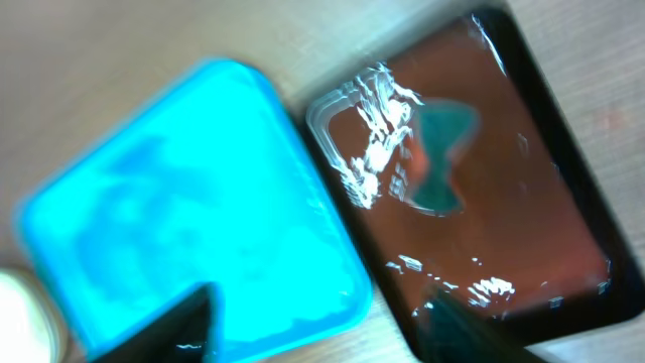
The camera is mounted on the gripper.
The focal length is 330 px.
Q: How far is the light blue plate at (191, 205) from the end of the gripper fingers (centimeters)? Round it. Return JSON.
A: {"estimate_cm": 32}
